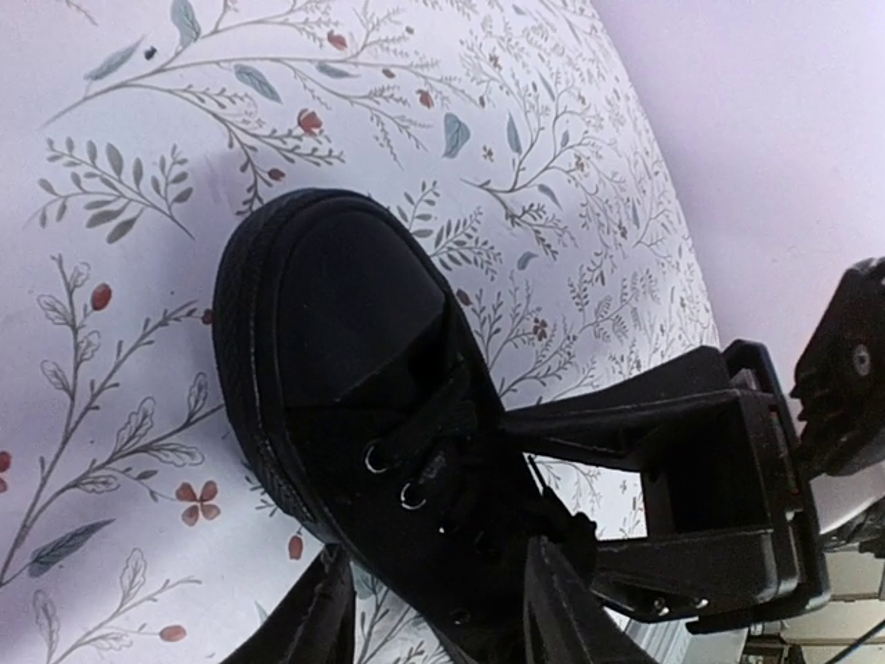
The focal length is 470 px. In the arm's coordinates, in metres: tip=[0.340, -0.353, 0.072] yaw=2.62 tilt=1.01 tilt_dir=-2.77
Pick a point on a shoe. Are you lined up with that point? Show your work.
Shoe: pixel (361, 397)
Going straight down, the gripper lands at: (355, 544)
Gap right in the image ≈ -0.007 m
Gap up in the image ≈ 0.039 m
Image right, in the arm's axes = (cos(yaw), sin(yaw)) = (cos(2.62), sin(2.62)) = (-0.867, 0.498)
Image up, in the arm's axes = (-sin(yaw), cos(yaw)) = (-0.498, -0.867)
Move = gap right × image right + gap up × image up = -0.007 × (-0.867, 0.498) + 0.039 × (-0.498, -0.867) = (-0.013, -0.037) m
New position = tip + move = (0.340, -0.353) + (-0.013, -0.037) = (0.327, -0.390) m
Length of the move = √((-0.013)² + (-0.037)²) = 0.039 m
Lined up (within 0.02 m)? 0.039 ≥ 0.02, so no
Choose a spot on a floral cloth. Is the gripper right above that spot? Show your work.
Floral cloth: pixel (487, 118)
Going straight down, the gripper lands at: (355, 544)
Gap right in the image ≈ 0.099 m
Gap up in the image ≈ 0.214 m
Image right, in the arm's axes = (cos(yaw), sin(yaw)) = (cos(2.62), sin(2.62)) = (-0.867, 0.498)
Image up, in the arm's axes = (-sin(yaw), cos(yaw)) = (-0.498, -0.867)
Move = gap right × image right + gap up × image up = 0.099 × (-0.867, 0.498) + 0.214 × (-0.498, -0.867) = (-0.192, -0.136) m
New position = tip + move = (0.340, -0.353) + (-0.192, -0.136) = (0.148, -0.489) m
Length of the move = √((-0.192)² + (-0.136)²) = 0.235 m
Lined up (within 0.02 m)? 0.235 ≥ 0.02, so no
